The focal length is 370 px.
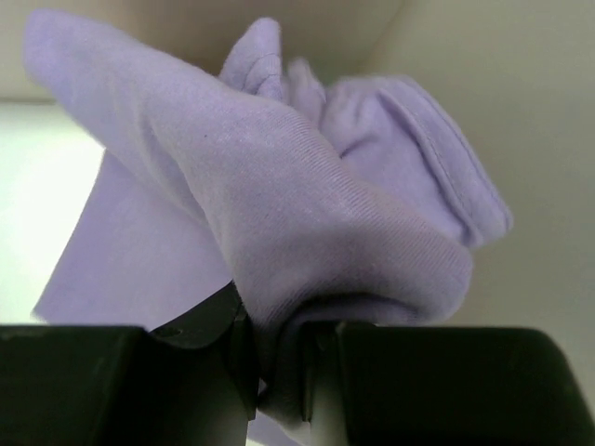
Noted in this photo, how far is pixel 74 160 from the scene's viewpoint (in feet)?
1.188

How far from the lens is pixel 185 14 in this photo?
0.257 metres

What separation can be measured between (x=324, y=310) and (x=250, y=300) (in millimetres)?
18

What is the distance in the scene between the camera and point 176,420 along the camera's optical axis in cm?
4.8

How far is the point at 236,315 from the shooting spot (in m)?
0.088

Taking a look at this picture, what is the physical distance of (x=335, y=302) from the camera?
86mm

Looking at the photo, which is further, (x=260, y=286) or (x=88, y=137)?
(x=88, y=137)

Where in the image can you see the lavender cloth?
[280,214]

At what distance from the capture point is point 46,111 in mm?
360

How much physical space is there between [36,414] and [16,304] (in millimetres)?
392

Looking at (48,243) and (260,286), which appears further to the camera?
(48,243)

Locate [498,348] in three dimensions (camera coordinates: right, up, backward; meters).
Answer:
(0.019, -0.011, -0.033)

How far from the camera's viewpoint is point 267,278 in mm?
85

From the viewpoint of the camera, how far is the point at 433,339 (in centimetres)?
3.4

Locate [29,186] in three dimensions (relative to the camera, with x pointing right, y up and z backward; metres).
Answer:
(-0.261, 0.041, -0.350)

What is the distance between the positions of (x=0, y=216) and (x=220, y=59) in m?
0.256

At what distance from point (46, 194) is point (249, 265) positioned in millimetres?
357

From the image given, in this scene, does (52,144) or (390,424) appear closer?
(390,424)
